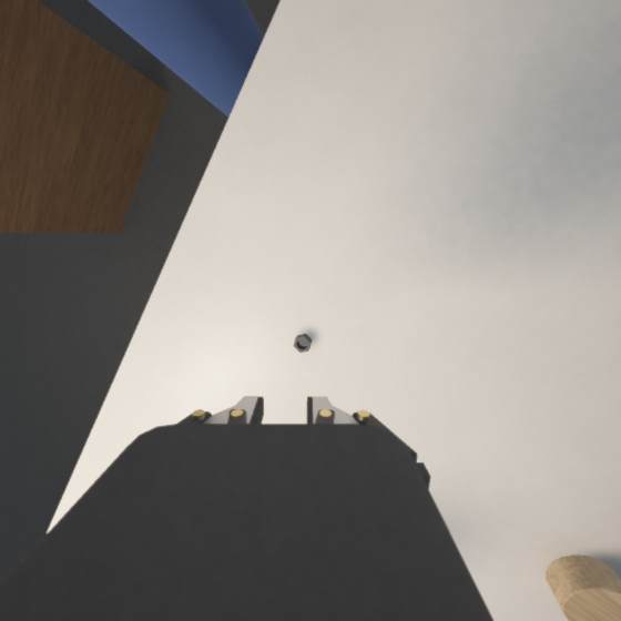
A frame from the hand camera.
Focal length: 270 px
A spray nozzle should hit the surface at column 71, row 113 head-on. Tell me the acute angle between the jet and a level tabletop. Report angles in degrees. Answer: 0
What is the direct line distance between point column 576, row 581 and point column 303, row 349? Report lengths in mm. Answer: 272
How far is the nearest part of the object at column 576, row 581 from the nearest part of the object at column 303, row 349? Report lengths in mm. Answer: 268
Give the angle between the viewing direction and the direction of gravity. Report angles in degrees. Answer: 20
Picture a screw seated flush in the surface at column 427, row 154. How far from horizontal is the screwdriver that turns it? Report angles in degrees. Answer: 90
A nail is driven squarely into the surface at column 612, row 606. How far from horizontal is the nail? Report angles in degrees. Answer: 90
